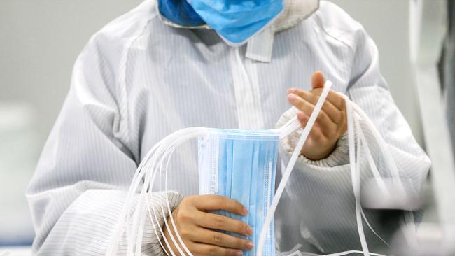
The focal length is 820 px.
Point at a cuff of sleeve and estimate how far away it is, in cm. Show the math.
Pixel: (295, 138)
Edge pixels: (276, 124), (348, 163)
Size in pixels = sqrt((348 - 276)^2 + (163 - 124)^2) = 82 px
Real size ≈ 10.5 cm
Distance from the camera = focal length * real size / size in pixels = 820 * 10.5 / 82 = 105.0 cm
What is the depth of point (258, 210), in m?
0.90
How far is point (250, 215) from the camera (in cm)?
89.9
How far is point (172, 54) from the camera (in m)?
1.25
